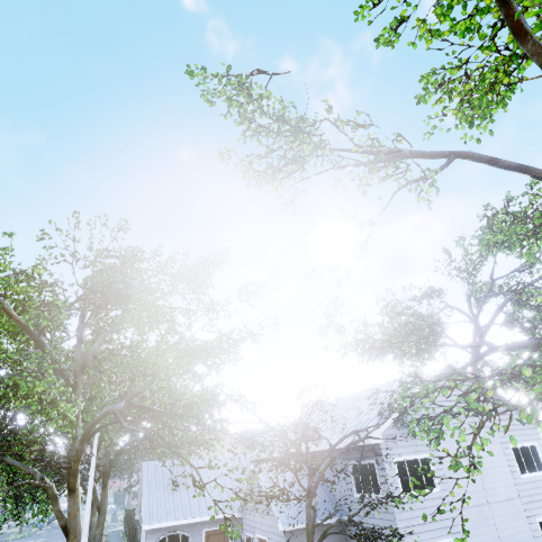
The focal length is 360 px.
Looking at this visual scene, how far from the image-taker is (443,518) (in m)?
14.3

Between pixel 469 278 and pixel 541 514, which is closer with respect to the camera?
pixel 541 514

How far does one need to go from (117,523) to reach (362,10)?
215ft

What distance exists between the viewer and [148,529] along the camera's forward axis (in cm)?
1968

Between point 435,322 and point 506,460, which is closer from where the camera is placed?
point 506,460

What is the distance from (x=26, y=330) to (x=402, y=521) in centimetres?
1511

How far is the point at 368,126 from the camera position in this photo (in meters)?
6.76

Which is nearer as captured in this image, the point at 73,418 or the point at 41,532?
the point at 73,418

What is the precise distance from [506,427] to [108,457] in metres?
28.8

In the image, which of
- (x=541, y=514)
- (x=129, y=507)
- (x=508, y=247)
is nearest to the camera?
(x=508, y=247)

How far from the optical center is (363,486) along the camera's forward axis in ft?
50.8

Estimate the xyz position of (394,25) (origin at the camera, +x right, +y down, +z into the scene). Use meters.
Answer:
(3.03, -6.03, 9.06)

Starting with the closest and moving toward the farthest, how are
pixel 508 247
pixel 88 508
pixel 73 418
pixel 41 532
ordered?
1. pixel 73 418
2. pixel 508 247
3. pixel 88 508
4. pixel 41 532

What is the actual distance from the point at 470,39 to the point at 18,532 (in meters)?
74.9

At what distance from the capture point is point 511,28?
661 cm

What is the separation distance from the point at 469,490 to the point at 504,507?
1893mm

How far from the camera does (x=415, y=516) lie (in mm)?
13872

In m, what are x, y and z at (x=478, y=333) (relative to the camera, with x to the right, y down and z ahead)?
(20.07, 6.11, 34.89)

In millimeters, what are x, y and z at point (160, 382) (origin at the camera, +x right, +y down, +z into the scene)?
(-2127, 2158, 6822)

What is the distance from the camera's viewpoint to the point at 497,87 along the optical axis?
828 centimetres

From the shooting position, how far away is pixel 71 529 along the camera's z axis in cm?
1139

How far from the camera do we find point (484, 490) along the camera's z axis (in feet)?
51.1

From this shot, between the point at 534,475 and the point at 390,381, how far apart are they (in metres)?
7.57
